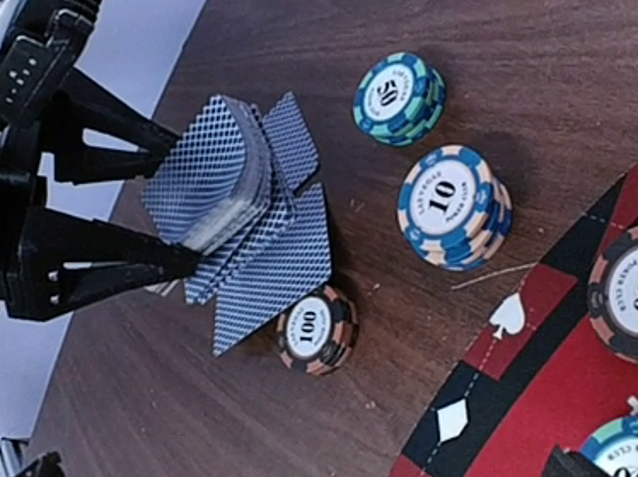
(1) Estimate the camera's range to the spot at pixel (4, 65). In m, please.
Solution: 0.158 meters
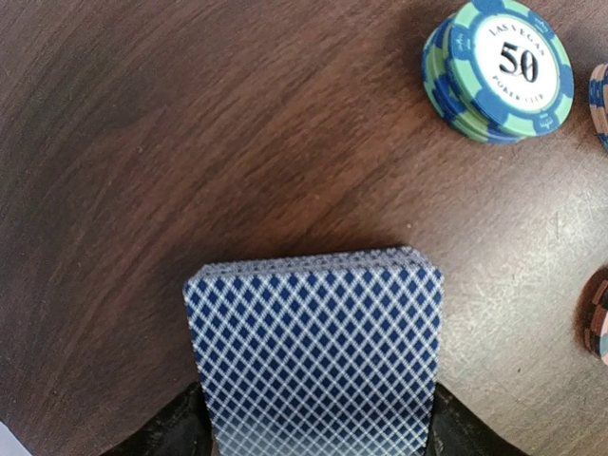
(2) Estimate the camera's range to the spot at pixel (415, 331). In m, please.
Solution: 0.073 meters
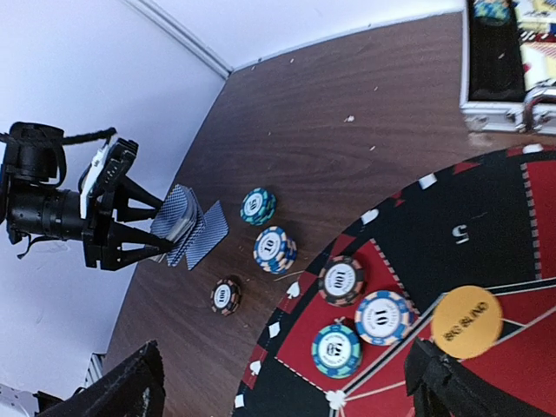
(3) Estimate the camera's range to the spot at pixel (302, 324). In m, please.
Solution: 0.239 meters
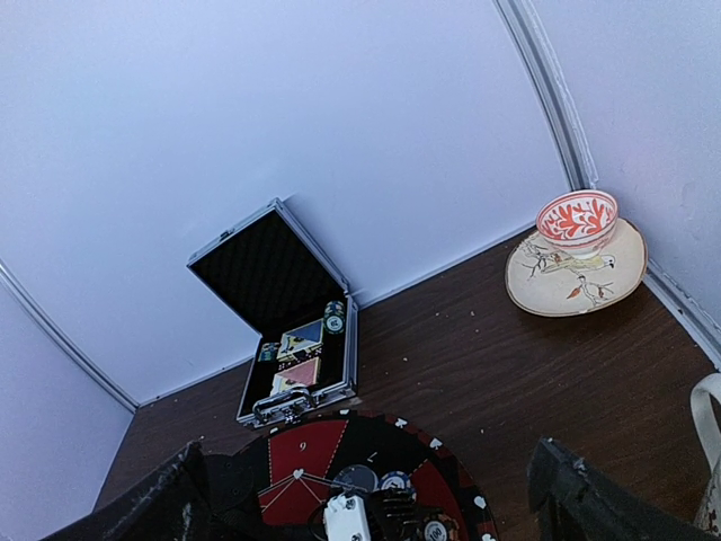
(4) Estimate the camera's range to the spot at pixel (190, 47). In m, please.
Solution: 0.473 meters
